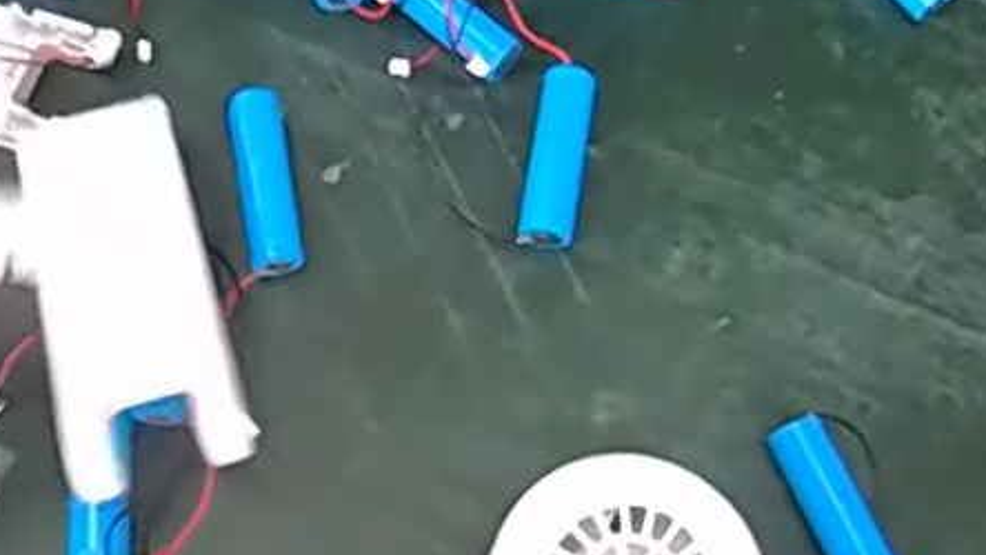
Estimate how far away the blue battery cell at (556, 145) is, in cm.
35.0
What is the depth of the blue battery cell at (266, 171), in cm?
34.5
